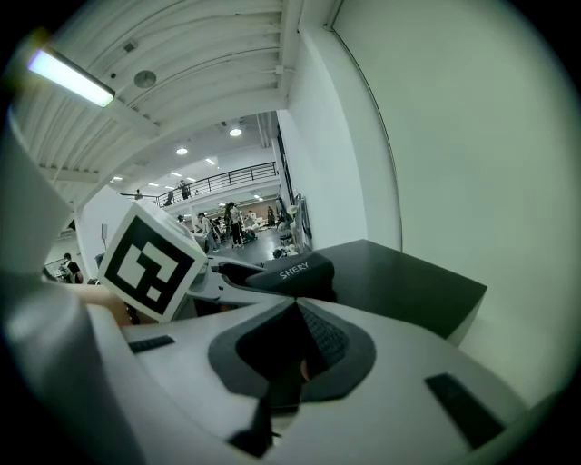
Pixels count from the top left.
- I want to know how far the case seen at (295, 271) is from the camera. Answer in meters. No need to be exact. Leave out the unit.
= 0.20
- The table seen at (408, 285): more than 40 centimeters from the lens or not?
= No
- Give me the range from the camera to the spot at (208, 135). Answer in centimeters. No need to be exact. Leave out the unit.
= 490
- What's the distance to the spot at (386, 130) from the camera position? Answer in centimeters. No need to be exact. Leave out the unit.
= 54
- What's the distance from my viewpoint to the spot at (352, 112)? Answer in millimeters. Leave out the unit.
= 544
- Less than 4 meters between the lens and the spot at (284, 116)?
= Yes
